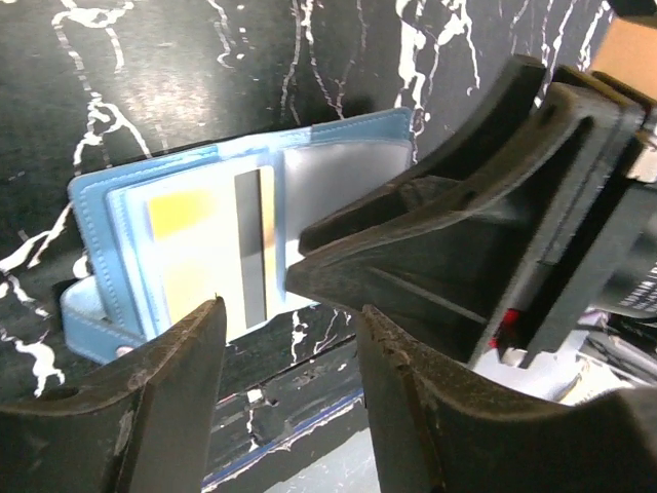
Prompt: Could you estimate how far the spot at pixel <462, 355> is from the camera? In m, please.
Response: ~0.172 metres

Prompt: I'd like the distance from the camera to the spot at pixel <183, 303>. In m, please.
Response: ~0.191 metres

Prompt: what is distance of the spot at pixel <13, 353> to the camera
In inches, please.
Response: ~6.4 inches

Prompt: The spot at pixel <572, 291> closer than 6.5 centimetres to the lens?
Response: No

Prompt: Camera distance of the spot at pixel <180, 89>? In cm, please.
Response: ~15.9 centimetres

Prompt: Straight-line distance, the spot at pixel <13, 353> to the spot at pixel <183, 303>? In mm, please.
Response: ~67 millimetres

